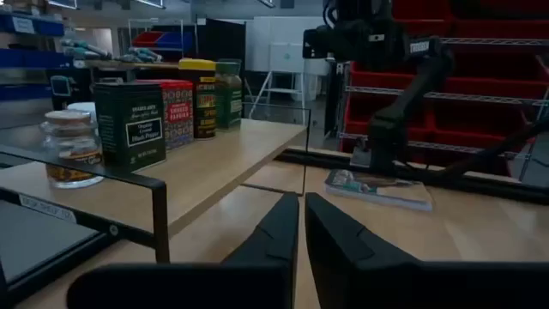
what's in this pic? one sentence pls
A robot gripper's view of a workspace with a wooden shelf holding a jar and several tins, a black robot arm, and red bins on wire racks behind it.

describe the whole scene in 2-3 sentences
A dark two-fingered gripper points into an indoor lab or workshop from the bottom of the frame. On the left, a shelf with a black metal frame holds a glass jar and a row of colorful tins, and on the right a black robot arm stands over a wooden surface with a flat printed item lying on it. Wire racks with red bins and other shelving fill the dim background.

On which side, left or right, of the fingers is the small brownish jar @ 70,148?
left

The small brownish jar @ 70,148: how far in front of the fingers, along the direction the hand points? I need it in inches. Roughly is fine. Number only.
5

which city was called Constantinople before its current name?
Istanbul was formerly called Constantinople.

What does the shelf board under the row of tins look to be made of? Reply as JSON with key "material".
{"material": "wood"}

